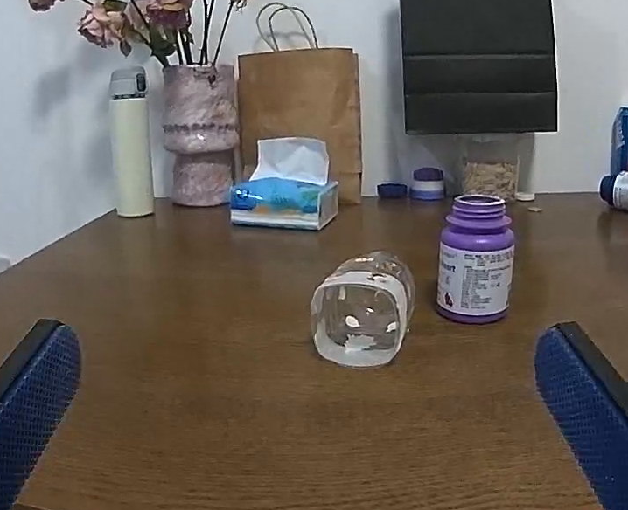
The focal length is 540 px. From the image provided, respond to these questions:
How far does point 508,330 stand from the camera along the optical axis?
0.417 metres

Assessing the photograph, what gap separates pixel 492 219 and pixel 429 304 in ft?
0.346

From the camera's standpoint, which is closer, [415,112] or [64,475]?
[64,475]

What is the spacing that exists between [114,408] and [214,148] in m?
0.612

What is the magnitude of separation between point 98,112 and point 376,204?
1.847ft

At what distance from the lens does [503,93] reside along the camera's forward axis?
0.782 m

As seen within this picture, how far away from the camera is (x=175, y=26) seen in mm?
758

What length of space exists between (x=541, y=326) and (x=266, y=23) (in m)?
0.727

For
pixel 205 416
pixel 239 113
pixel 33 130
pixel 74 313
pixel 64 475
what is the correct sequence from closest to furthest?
pixel 64 475 < pixel 205 416 < pixel 74 313 < pixel 239 113 < pixel 33 130

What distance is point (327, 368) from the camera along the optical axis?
14.75 inches

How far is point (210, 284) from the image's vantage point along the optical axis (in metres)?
0.542

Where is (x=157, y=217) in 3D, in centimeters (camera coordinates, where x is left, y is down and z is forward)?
(24.7, -5.6, 82.8)

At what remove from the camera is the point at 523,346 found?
0.387m

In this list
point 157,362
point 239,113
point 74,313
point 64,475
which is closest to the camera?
point 64,475

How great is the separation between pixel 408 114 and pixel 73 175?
0.668 meters

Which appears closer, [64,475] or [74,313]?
[64,475]

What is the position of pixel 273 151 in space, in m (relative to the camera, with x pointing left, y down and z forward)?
(0.061, -0.154, 0.792)

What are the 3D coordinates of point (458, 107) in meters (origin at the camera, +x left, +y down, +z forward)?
(-0.229, -0.227, 0.802)

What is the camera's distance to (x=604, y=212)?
31.04 inches

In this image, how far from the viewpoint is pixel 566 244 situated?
0.631 m

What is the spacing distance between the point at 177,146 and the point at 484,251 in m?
0.597

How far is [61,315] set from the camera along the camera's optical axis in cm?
44.7

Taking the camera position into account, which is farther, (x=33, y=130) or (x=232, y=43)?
(x=33, y=130)
